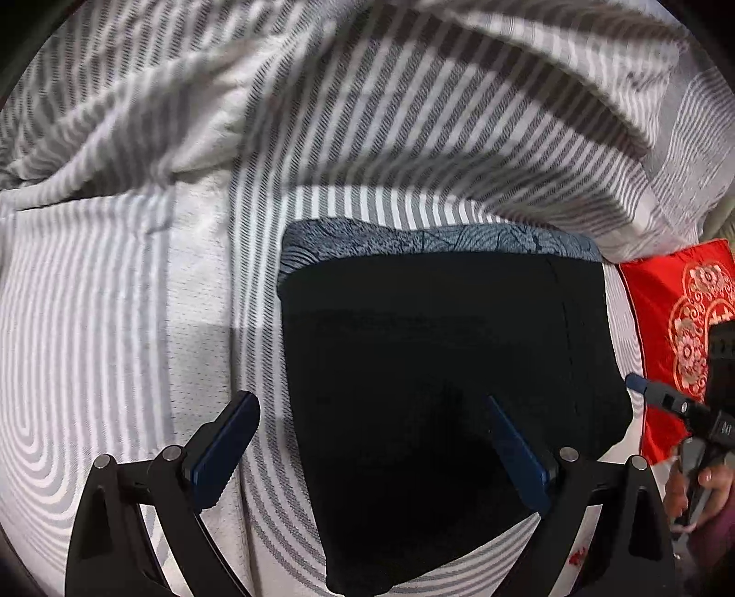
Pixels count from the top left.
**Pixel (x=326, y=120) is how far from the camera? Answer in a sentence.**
Pixel (x=326, y=120) sits about 15.7 cm away.

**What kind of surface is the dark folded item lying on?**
A striped grey and white cloth

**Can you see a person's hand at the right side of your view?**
Yes, part of a hand is visible near the right edge, holding a gripper.

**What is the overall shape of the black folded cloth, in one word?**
Rectangular

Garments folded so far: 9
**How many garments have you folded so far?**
9 garments

